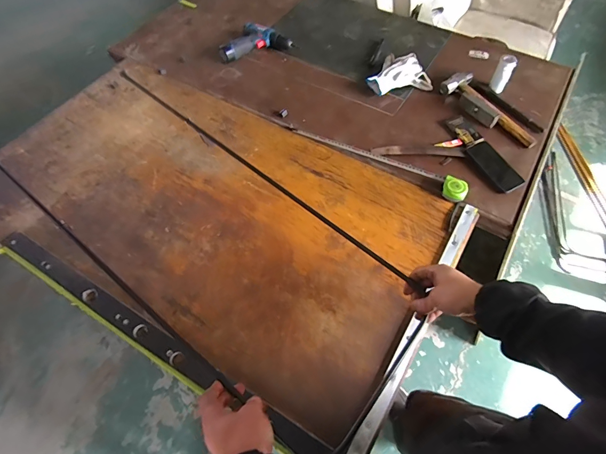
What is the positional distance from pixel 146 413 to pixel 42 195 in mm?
871

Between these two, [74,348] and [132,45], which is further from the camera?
[74,348]

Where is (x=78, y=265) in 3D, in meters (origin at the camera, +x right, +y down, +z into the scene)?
(-0.495, 0.086, 0.829)

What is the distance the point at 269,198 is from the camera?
88.4 centimetres

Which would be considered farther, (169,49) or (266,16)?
(266,16)

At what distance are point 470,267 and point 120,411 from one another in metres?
1.530

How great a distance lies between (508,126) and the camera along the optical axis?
0.917 metres

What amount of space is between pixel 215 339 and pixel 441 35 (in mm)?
1183

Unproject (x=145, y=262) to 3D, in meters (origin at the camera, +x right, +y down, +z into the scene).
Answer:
(-0.349, 0.080, 0.823)

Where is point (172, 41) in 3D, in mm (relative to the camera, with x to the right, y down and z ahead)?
(-433, -621, 1222)

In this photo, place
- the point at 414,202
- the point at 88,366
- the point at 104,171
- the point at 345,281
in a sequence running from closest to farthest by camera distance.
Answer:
the point at 345,281
the point at 414,202
the point at 104,171
the point at 88,366

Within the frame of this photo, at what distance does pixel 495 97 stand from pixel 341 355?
2.730 feet

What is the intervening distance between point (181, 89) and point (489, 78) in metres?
0.943

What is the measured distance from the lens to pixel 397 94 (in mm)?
1022

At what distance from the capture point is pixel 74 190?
0.944 meters

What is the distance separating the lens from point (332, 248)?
2.616 feet

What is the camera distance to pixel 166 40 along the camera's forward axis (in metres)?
1.227

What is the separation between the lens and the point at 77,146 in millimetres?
1038

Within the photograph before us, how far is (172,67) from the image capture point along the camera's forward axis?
1.158 metres

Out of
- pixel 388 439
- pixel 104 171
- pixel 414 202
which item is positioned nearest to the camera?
pixel 414 202

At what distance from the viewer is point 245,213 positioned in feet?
2.863

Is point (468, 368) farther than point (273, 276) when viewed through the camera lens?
Yes

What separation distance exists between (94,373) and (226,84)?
1.231 metres
